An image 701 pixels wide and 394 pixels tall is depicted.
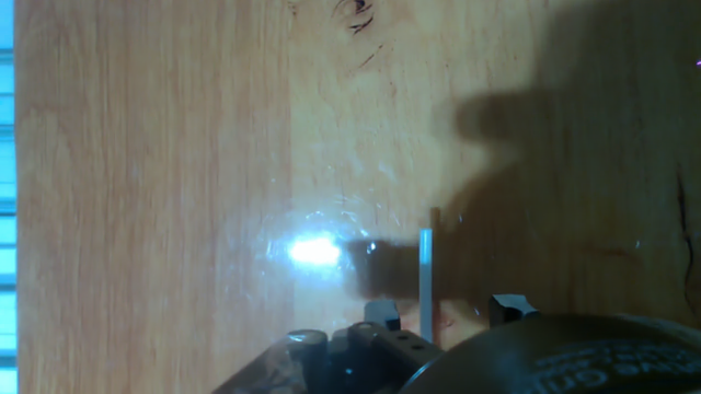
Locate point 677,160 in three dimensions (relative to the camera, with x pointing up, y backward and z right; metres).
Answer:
(0.022, -0.273, 0.175)

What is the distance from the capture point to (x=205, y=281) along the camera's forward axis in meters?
0.288

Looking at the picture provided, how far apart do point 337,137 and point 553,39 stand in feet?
0.432

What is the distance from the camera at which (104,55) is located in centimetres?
29.1

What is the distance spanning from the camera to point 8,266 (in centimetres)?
29.4

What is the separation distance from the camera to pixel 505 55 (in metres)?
0.278

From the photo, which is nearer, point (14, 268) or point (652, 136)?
point (652, 136)

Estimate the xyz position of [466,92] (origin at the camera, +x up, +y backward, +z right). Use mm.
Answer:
(61, -279, 61)

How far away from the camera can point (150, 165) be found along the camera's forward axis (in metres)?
0.289

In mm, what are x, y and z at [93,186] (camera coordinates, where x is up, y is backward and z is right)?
(8, -291, -154)

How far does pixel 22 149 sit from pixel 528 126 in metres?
0.294

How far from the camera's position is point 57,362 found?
0.292m

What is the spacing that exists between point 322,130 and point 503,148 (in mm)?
102

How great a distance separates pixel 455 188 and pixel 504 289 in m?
0.063

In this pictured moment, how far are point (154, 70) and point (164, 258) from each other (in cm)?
11.0

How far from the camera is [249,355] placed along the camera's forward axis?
0.938ft

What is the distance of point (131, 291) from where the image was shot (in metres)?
0.290

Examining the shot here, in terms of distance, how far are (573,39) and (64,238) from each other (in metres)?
0.313

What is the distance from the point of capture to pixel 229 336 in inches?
11.28
